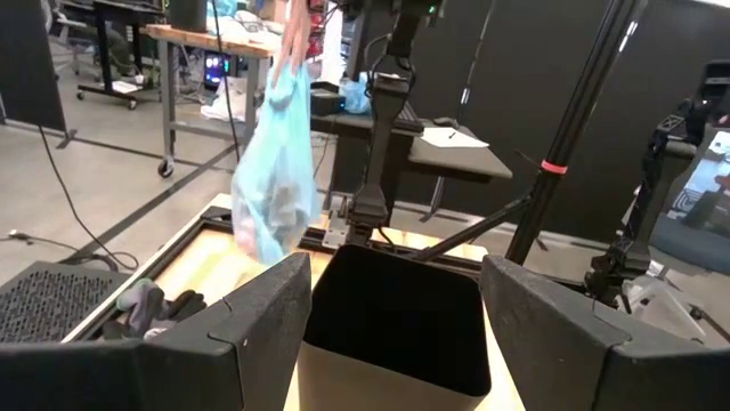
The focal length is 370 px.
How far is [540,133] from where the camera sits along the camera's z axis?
2473 mm

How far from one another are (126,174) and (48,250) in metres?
0.914

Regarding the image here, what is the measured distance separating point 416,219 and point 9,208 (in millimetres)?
2459

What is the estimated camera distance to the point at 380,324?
0.522 meters

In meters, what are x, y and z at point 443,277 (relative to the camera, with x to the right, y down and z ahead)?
(0.096, 0.087, 0.473)

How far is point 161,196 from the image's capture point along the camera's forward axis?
7.967ft

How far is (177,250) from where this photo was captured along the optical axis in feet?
2.510

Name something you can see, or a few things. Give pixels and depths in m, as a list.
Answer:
- bin (394,332): 0.520 m

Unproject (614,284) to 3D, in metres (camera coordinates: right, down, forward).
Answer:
(0.548, 0.167, 0.814)

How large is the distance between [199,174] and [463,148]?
87.58 inches

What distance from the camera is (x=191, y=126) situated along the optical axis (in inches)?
103.22

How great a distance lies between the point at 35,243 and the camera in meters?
1.866

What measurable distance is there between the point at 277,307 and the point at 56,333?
96.1 centimetres

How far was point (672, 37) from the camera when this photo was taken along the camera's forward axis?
6.956ft

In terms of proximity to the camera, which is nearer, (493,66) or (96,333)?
(96,333)

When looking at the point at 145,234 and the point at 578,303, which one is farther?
the point at 145,234

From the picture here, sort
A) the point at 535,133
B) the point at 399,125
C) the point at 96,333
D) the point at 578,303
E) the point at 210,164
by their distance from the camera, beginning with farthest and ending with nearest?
1. the point at 210,164
2. the point at 535,133
3. the point at 399,125
4. the point at 96,333
5. the point at 578,303

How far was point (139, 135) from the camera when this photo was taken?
3231mm
